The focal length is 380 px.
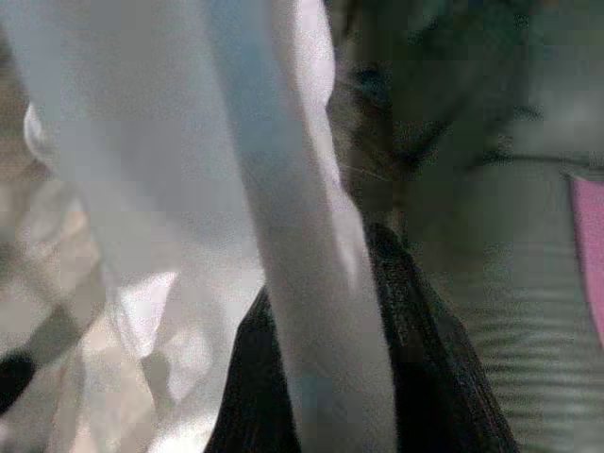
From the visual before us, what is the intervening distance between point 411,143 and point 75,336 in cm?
73.9

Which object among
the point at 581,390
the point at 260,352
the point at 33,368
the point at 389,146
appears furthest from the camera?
the point at 389,146

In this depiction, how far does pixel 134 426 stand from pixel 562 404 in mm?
623

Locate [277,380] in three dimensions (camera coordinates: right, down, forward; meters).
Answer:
(-0.004, 0.025, 0.062)

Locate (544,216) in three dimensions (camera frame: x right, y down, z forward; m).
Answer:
(0.306, -0.010, 0.481)

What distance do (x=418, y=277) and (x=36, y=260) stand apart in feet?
2.596

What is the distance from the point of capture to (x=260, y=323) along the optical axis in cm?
6.9

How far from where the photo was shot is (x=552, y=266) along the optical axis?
463 millimetres

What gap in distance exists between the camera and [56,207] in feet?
2.392

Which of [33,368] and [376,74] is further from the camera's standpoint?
[376,74]

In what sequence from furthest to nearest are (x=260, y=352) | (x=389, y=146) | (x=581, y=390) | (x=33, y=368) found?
1. (x=389, y=146)
2. (x=33, y=368)
3. (x=581, y=390)
4. (x=260, y=352)

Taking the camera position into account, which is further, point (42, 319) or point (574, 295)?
point (42, 319)

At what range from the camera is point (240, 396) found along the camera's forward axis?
0.060 meters

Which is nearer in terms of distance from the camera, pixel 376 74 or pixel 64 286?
pixel 64 286

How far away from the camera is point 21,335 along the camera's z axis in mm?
638

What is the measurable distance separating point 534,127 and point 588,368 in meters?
0.293

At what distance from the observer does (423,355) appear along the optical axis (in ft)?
0.206

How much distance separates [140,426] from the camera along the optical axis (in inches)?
25.22

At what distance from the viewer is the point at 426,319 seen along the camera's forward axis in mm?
66

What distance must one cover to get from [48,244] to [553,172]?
82.9 centimetres

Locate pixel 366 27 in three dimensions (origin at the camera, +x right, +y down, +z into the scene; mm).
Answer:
(161, -488, 944)

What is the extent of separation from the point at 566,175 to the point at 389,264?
55.1 centimetres

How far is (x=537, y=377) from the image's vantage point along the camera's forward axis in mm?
431
